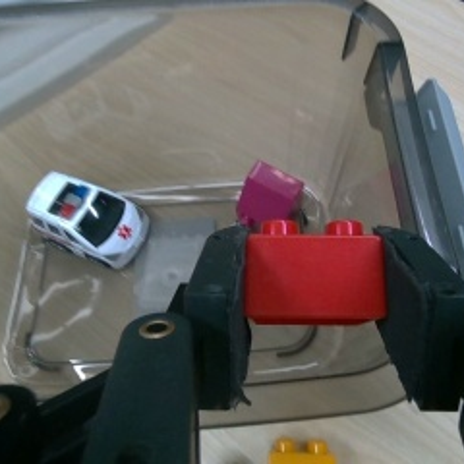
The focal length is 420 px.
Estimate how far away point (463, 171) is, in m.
0.159
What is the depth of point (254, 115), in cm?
23.6
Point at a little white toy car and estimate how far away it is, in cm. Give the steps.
Pixel: (87, 219)
Opposite edges: (31, 194), (140, 244)
Span in pixels = √((140 − 31)² + (244 − 194)²) = 120 px
Real span ≈ 6.6 cm
Depth = focal length × real span ÷ span in pixels = 420 × 6.6 ÷ 120 = 23.1 cm
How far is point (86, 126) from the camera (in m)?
0.302
